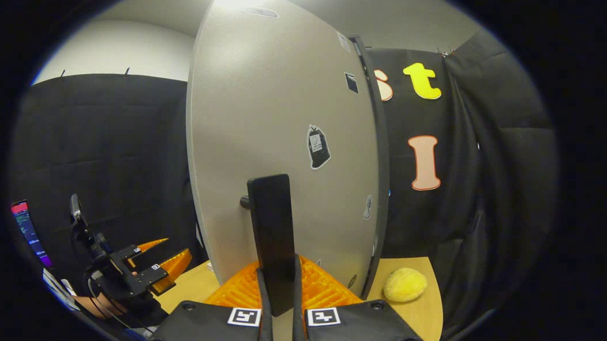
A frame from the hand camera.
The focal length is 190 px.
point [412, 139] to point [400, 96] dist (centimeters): 22.6
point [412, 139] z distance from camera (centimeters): 69.0
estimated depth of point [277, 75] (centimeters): 15.5
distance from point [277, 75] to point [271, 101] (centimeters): 3.5
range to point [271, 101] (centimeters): 15.1
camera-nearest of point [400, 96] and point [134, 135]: point [134, 135]
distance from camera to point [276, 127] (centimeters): 15.5
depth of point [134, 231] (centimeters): 49.4
